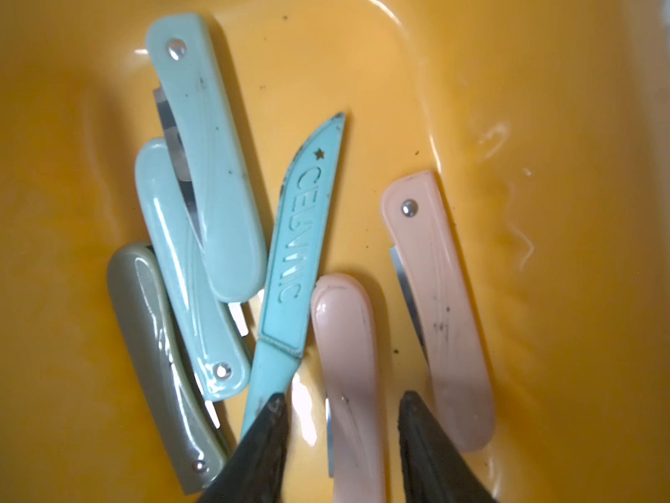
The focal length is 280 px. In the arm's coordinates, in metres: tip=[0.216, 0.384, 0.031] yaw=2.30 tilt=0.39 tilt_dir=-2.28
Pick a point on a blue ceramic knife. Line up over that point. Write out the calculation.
Blue ceramic knife: pixel (307, 184)
Spot straight below the gripper: (339, 391)
Error right in the image ≈ -0.013 m
Error up in the image ≈ 0.073 m
Image right, in the arm's axes = (cos(yaw), sin(yaw)) = (cos(2.30), sin(2.30)) = (-0.666, 0.746)
Image up, in the arm's axes = (-sin(yaw), cos(yaw)) = (-0.746, -0.666)
Move = error right · image right + error up · image up = -0.013 · (-0.666, 0.746) + 0.073 · (-0.746, -0.666) = (-0.046, -0.058) m
Goal = tip + move = (0.216, 0.384) + (-0.046, -0.058) = (0.170, 0.326) m
Distance to move = √((-0.046)² + (-0.058)²) = 0.074 m
Lined up to begin with (within 0.02 m)? 0.074 ≥ 0.02, so no
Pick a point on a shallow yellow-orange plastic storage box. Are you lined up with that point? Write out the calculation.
Shallow yellow-orange plastic storage box: pixel (531, 128)
Spot straight below the gripper: (339, 391)
Error right in the image ≈ 0.049 m
Error up in the image ≈ 0.082 m
Image right, in the arm's axes = (cos(yaw), sin(yaw)) = (cos(2.30), sin(2.30)) = (-0.666, 0.746)
Image up, in the arm's axes = (-sin(yaw), cos(yaw)) = (-0.746, -0.666)
Move = error right · image right + error up · image up = 0.049 · (-0.666, 0.746) + 0.082 · (-0.746, -0.666) = (-0.094, -0.018) m
Goal = tip + move = (0.216, 0.384) + (-0.094, -0.018) = (0.122, 0.366) m
Distance to move = √((-0.094)² + (-0.018)²) = 0.096 m
Lined up (within 0.02 m)? 0.096 ≥ 0.02, so no
